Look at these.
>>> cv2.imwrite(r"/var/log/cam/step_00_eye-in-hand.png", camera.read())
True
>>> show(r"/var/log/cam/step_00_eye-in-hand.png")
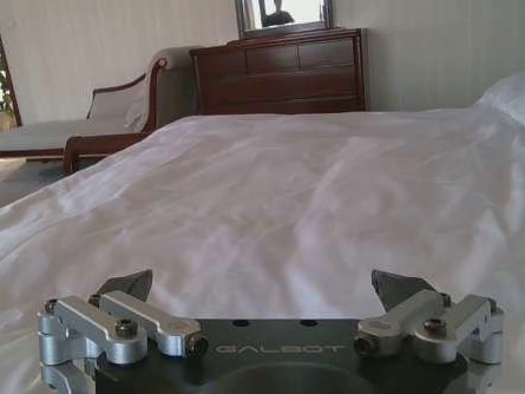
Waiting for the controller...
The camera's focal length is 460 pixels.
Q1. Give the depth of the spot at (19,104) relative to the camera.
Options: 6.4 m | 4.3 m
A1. 4.3 m

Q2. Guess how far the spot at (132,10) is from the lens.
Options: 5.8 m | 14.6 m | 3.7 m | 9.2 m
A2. 3.7 m

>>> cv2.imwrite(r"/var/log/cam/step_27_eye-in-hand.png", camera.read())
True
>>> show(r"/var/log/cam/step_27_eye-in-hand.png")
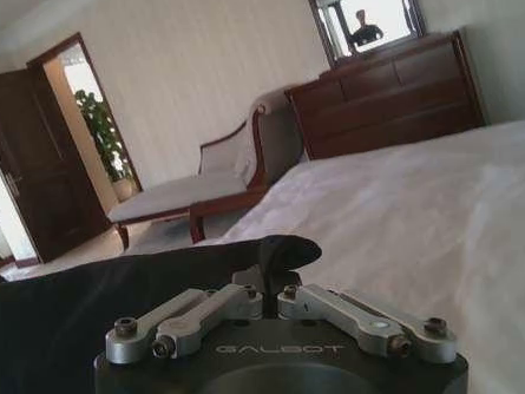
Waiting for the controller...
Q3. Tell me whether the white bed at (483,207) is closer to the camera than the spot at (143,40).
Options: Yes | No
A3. Yes

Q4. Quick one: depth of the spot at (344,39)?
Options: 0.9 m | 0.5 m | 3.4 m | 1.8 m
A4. 3.4 m

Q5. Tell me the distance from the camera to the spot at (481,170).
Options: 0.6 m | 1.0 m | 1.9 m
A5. 1.0 m

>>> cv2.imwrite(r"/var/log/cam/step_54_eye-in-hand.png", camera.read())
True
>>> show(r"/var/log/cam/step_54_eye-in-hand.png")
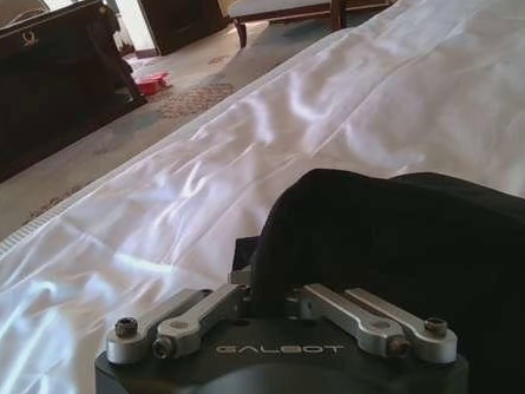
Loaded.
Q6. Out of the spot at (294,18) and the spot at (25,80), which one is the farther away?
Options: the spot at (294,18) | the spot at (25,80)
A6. the spot at (294,18)

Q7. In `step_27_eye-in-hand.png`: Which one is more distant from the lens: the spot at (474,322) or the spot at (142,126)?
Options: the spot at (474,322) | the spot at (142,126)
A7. the spot at (142,126)

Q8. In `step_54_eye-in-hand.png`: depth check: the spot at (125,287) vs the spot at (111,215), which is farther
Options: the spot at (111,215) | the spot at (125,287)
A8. the spot at (111,215)

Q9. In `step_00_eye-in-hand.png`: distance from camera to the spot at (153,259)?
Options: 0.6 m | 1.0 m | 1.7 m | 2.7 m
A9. 0.6 m

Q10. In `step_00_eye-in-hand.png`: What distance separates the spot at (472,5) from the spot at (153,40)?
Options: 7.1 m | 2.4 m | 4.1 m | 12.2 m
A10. 2.4 m

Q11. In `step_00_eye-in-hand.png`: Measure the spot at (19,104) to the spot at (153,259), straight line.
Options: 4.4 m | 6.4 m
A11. 4.4 m

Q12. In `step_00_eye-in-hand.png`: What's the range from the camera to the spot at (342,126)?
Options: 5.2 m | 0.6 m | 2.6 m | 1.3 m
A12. 1.3 m

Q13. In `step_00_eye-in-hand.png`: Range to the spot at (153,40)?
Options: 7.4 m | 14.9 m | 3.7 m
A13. 3.7 m

